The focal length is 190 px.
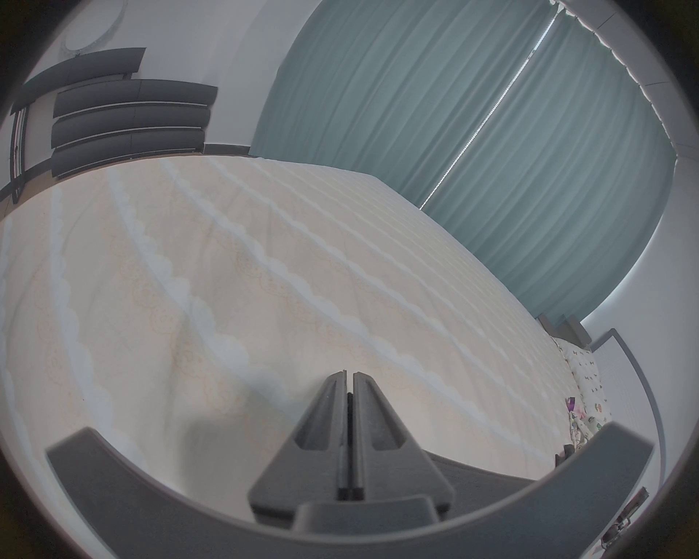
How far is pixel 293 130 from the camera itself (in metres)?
1.384

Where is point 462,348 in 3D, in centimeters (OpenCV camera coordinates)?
(14.7, 8.9, 21.4)

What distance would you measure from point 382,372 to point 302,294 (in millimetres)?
90

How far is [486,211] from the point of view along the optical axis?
103.6 centimetres

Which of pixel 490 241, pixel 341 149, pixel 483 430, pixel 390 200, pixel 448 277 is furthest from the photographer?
pixel 341 149

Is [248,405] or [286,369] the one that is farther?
[286,369]

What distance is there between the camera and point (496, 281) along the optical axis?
2.613 feet

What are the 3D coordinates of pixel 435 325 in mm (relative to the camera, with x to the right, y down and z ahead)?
(109, 57, 221)

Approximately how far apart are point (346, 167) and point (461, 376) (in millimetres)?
1554

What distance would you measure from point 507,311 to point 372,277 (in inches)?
22.88

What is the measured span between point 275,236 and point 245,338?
119mm

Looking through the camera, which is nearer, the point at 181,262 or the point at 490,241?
the point at 181,262

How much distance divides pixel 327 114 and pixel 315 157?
378 mm

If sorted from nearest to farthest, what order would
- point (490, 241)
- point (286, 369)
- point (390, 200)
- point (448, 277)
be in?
1. point (286, 369)
2. point (448, 277)
3. point (390, 200)
4. point (490, 241)

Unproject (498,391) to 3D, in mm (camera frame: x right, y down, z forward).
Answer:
(200, 150, 187)

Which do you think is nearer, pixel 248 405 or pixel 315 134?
pixel 248 405

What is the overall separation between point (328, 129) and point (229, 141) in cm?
100.7

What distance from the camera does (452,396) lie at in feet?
0.489

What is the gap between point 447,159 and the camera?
1021 mm

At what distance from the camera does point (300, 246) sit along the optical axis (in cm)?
19.8

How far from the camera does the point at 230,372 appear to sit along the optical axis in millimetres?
87

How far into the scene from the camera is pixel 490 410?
0.156 meters

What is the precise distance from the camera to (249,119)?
131.9cm
